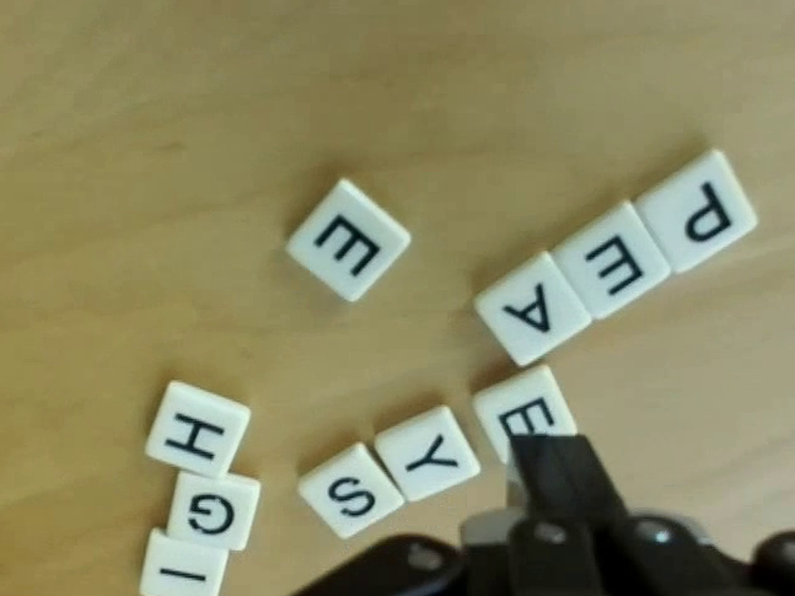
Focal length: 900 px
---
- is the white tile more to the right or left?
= right
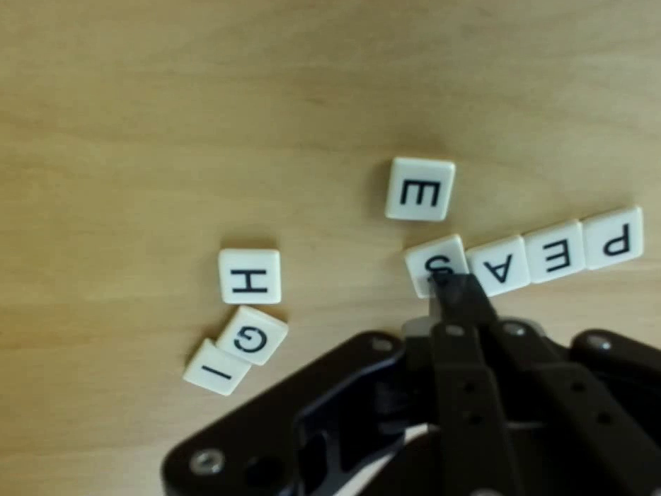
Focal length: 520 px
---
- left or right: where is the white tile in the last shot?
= right
